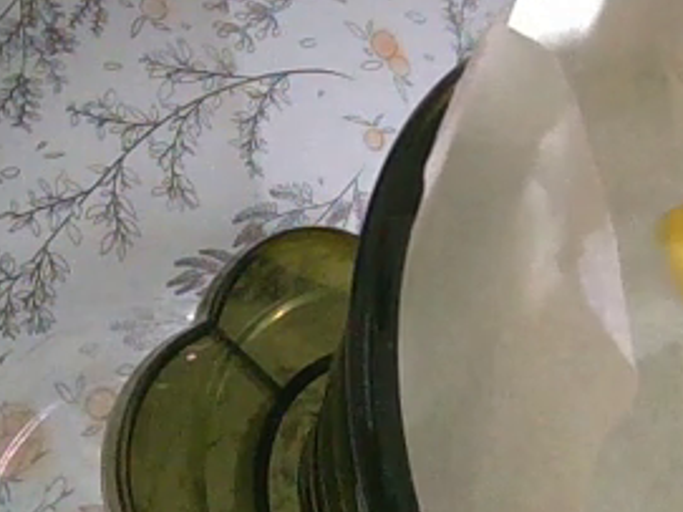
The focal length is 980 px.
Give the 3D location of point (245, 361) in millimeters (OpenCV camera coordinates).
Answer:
(-16, 18, 168)

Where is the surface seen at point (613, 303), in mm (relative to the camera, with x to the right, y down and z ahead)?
(28, 5, 100)

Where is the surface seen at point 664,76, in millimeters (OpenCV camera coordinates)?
(44, -24, 130)

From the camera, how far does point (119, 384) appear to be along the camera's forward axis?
0.28 m

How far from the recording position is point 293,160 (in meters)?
0.33

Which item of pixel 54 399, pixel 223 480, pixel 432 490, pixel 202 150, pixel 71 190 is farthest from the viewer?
pixel 202 150

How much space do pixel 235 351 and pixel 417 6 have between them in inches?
10.11

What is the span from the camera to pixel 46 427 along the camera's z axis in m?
0.26

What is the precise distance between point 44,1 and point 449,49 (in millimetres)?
164

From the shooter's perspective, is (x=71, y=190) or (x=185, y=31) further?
(x=185, y=31)

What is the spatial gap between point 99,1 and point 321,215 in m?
0.10

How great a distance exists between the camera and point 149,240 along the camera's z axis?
0.30 metres

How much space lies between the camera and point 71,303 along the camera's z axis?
277 millimetres

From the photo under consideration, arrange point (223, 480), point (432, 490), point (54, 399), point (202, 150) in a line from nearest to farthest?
point (432, 490) → point (223, 480) → point (54, 399) → point (202, 150)

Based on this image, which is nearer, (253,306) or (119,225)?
(253,306)

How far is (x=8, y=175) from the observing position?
0.28 m

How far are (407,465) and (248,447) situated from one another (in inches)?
3.02

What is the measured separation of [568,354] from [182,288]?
0.21 metres

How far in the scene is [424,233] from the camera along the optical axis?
9.8cm

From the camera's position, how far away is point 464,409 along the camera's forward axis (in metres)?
0.09

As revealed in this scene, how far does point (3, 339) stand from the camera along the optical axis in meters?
0.26

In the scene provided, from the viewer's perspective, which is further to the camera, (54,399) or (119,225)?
(119,225)
